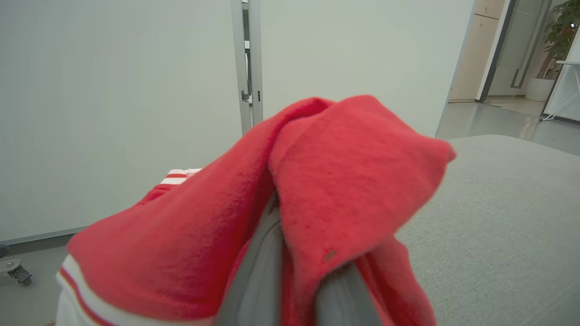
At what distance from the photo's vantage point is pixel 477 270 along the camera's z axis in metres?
0.292

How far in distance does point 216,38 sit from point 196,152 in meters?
0.373

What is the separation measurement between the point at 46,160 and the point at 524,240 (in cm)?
115.4

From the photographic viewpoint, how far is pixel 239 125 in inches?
31.18

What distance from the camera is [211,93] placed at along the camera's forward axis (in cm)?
71.9

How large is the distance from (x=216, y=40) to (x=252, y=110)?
23.9cm

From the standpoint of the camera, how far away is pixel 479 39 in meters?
2.298

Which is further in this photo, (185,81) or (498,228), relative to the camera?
(185,81)

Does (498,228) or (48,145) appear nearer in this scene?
(498,228)

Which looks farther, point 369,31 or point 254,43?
point 369,31

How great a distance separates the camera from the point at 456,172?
515mm

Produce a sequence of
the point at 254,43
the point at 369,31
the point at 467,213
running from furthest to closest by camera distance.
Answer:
1. the point at 369,31
2. the point at 254,43
3. the point at 467,213

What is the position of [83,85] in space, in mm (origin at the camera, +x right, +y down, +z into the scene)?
(-572, -214, 597)

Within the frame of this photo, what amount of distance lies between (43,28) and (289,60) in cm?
66.0

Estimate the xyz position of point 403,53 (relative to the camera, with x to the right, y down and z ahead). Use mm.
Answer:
(448, -424, 856)

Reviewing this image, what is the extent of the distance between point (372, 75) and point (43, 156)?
3.696 feet

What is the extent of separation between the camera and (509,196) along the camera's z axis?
436 millimetres

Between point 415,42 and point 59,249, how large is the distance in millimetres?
1499

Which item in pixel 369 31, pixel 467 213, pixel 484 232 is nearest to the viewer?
pixel 484 232

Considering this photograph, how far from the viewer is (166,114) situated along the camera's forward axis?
0.701 metres

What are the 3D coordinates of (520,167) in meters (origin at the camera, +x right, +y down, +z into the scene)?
(0.600, 0.013, 0.552)

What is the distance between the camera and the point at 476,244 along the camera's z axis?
328 millimetres

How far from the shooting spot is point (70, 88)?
590 mm
